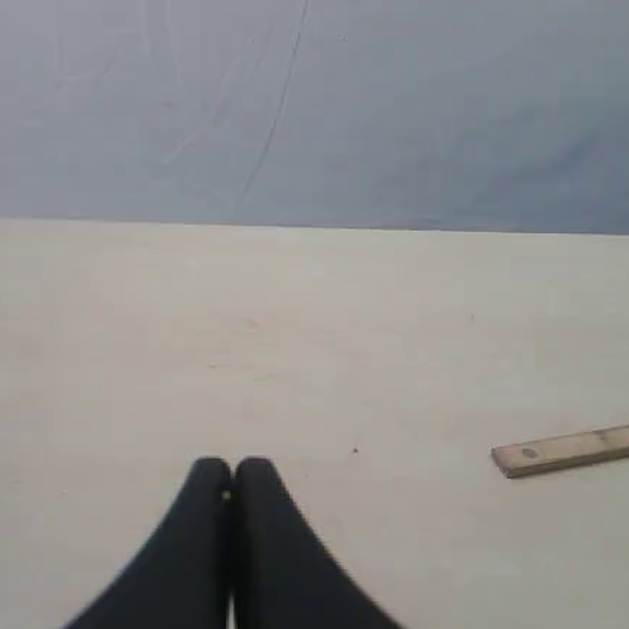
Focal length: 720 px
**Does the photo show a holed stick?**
yes

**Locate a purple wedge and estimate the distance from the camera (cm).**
not in frame

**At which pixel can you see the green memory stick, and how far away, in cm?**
not in frame

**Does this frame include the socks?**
no

